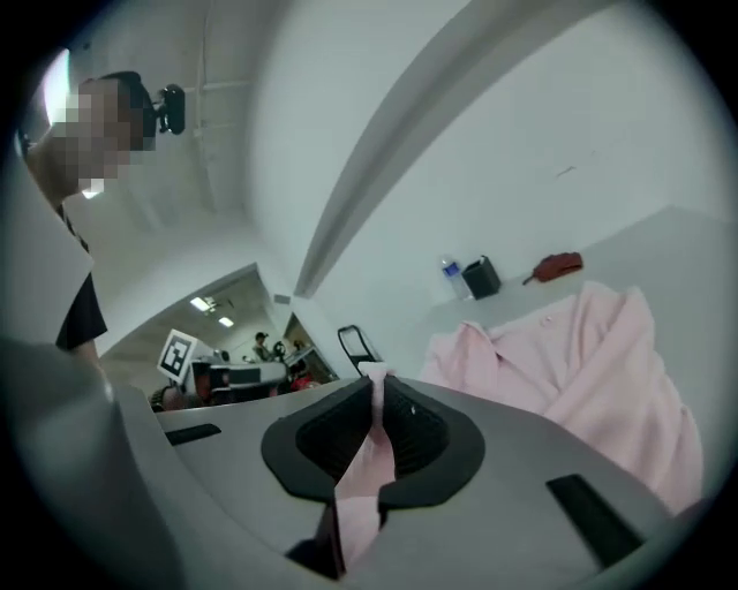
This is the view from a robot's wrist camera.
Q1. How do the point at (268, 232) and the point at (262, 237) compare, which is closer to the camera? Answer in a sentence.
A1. Checking the point at (268, 232) against the point at (262, 237), the one with less depth is the point at (268, 232).

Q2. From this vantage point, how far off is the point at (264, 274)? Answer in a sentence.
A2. The range from the camera to the point at (264, 274) is 2.00 metres.

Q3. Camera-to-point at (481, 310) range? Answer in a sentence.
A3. From where the picture was taken, the point at (481, 310) is about 0.50 metres away.

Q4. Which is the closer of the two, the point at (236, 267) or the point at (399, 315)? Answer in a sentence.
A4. Looking at the point at (236, 267) and the point at (399, 315), what sits nearer the lens is the point at (399, 315).

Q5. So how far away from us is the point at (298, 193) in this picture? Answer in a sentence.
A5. Looking through the camera, the point at (298, 193) is about 0.96 metres away.

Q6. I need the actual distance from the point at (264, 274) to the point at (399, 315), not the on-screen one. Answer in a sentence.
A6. The distance of the point at (264, 274) from the point at (399, 315) is about 1.86 metres.

